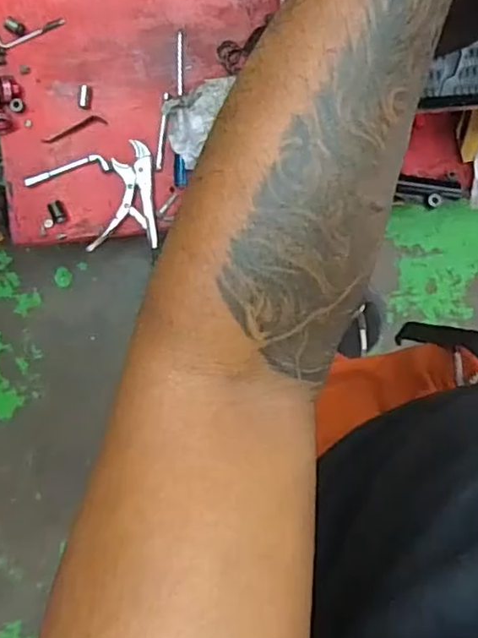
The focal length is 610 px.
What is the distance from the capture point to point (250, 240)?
21.1cm

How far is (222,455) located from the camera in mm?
205

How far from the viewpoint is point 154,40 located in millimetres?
1082

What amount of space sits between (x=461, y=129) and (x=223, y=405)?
1011 mm

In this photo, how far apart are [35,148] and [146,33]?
0.298m

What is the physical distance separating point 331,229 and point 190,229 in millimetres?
51

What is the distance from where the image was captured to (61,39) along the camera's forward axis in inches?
42.28

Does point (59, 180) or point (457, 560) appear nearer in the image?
point (457, 560)

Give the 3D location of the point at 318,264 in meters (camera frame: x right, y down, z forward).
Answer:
(0.029, -0.020, 0.220)

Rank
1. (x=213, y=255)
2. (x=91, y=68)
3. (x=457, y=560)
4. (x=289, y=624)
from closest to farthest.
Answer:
(x=289, y=624)
(x=213, y=255)
(x=457, y=560)
(x=91, y=68)

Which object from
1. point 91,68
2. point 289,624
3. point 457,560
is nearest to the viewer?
point 289,624

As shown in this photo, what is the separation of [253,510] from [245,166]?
0.113 meters

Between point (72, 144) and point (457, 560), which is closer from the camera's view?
point (457, 560)

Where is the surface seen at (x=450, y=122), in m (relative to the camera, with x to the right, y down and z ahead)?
(0.384, -0.358, 1.066)

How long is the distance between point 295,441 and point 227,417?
28mm

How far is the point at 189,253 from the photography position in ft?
0.715

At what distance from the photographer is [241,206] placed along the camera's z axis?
0.698 ft

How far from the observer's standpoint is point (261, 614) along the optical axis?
0.185 metres

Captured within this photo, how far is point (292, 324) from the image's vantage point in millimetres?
227

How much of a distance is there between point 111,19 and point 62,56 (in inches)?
4.47

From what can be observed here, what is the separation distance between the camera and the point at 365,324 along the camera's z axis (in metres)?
1.259

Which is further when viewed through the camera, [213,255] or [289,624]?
[213,255]

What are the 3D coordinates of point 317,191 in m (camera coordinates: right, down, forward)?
(0.028, -0.046, 0.211)
